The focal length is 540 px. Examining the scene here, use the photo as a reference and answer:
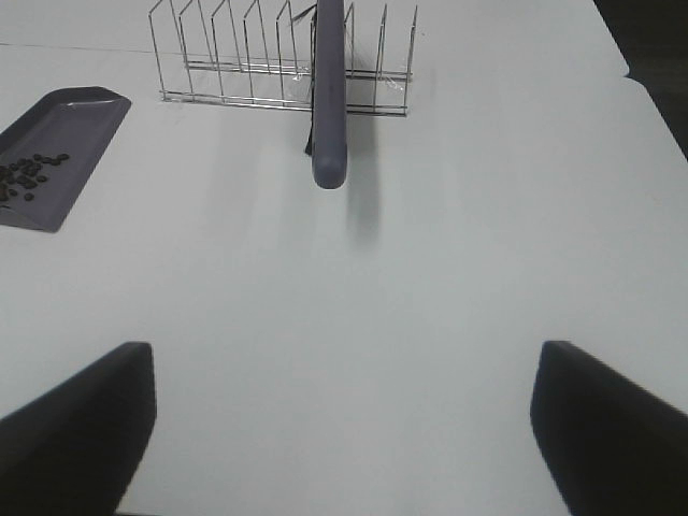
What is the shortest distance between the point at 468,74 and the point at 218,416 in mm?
531

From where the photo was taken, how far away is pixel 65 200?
53.6cm

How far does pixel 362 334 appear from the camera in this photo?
1.411 ft

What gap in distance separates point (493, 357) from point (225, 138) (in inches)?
14.88

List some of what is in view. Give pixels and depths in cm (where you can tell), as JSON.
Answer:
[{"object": "beans", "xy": [24, 175], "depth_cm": 55.9}, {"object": "wire rack", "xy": [238, 55]}]

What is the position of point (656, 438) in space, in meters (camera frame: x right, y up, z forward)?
(0.046, -0.029, 0.080)

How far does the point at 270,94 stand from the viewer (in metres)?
0.675

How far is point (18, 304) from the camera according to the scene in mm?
450

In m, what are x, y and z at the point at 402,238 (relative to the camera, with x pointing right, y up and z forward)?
(0.055, 0.001, 0.504)

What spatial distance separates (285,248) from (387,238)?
9.6cm

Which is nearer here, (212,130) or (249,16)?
(212,130)

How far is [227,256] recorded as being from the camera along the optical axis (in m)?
0.486

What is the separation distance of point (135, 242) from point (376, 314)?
23.3 cm

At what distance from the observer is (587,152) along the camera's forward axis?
59.4cm

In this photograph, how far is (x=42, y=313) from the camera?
0.444 metres

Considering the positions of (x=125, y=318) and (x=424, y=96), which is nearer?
(x=125, y=318)

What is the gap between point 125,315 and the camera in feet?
1.451
